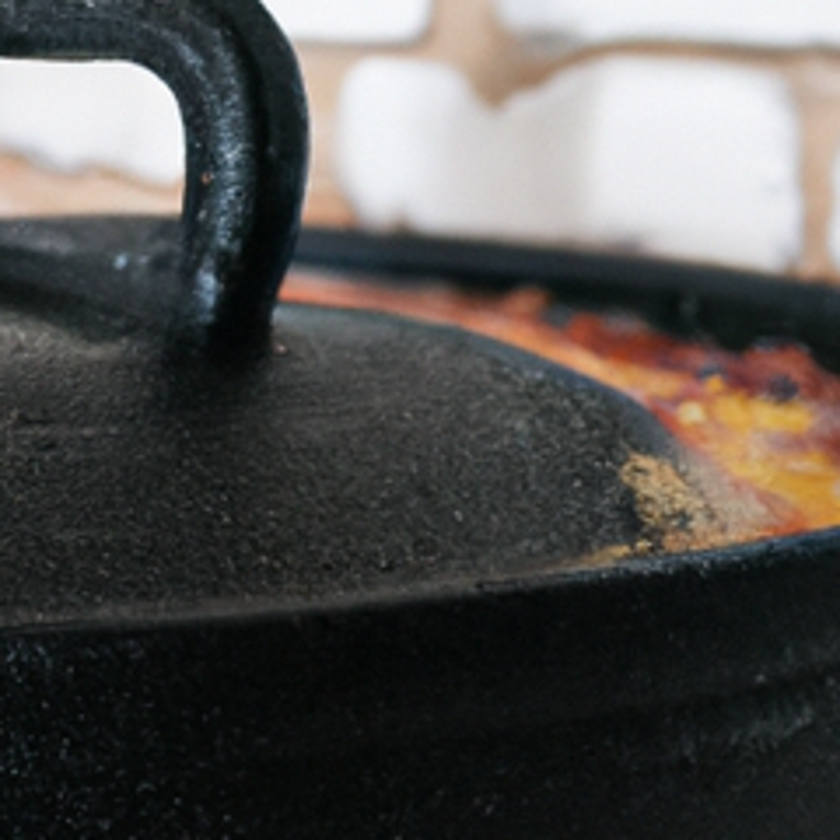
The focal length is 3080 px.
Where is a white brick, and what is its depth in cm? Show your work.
Position in the image: (579, 155)
Edge pixels: (337, 141), (796, 173)
Size in the image = sqrt((796 - 337)**2 + (173 - 141)**2) = 460 px
Real size ~ 18.5 cm
Distance from the camera = focal length * real size / size in the image = 3080 * 18.5 / 460 = 123.9 cm
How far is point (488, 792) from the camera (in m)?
0.735
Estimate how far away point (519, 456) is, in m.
0.820
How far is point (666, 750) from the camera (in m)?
0.750
